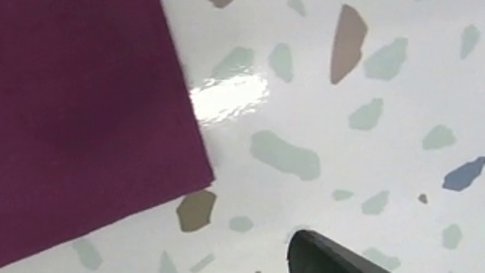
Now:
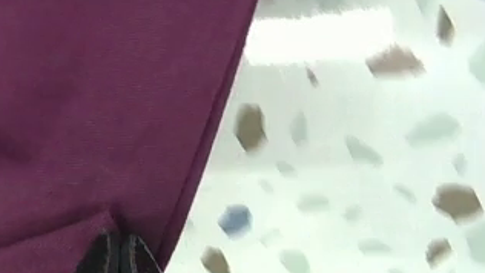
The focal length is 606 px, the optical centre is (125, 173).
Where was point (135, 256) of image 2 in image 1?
on the gripper
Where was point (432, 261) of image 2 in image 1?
out of view
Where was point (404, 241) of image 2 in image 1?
out of view
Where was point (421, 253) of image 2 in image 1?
out of view
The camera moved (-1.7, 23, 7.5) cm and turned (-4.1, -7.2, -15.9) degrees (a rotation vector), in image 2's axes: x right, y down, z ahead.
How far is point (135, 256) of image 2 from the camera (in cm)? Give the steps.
Match in image 1: it moves with the camera, so can't triangulate
Estimated depth ≈ 12.4 cm
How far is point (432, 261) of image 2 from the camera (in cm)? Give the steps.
Match in image 1: out of view, so can't triangulate
Estimated depth ≈ 27.7 cm
